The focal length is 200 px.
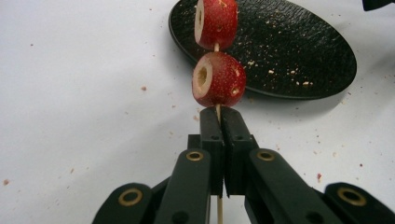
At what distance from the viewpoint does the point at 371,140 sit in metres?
0.18

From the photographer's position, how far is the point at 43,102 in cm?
15.6

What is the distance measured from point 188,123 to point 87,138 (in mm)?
74

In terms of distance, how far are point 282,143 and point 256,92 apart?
4.7 cm

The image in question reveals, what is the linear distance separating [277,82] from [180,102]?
9.1 cm

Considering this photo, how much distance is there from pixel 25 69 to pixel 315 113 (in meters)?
0.26

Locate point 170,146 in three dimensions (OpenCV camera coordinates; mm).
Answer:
(-20, 25, 148)

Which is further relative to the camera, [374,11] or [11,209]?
[374,11]

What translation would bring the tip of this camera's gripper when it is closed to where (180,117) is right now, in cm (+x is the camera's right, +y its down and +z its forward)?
(-2.4, -0.3, 5.2)

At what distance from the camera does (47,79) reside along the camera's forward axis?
171 millimetres

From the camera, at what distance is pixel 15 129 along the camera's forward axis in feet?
0.46

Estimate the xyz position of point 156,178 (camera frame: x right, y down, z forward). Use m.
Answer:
(-0.027, 0.043, 0.133)

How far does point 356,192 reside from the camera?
0.06 metres

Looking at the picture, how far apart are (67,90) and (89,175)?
7.9 centimetres

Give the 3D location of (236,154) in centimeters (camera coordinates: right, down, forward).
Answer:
(1.4, 1.5, 7.4)

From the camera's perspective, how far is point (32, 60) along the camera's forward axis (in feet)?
0.60

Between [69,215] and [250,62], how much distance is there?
19.2 centimetres

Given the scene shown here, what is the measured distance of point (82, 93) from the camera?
16.7 centimetres

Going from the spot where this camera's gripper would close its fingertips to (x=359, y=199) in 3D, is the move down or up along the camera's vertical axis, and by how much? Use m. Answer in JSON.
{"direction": "down", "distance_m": 0.016}

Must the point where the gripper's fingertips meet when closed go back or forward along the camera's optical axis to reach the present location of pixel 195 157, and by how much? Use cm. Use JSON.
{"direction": "back", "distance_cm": 4.2}

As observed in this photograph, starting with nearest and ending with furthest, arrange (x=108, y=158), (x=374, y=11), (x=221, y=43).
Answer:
(x=221, y=43), (x=108, y=158), (x=374, y=11)

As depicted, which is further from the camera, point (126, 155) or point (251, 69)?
point (251, 69)

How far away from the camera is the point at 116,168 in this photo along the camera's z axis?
5.24 inches

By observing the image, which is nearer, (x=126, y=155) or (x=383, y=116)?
(x=126, y=155)

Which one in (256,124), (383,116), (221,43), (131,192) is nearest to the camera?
(131,192)

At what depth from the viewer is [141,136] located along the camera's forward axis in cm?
15.0

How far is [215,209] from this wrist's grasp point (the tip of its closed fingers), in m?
0.05
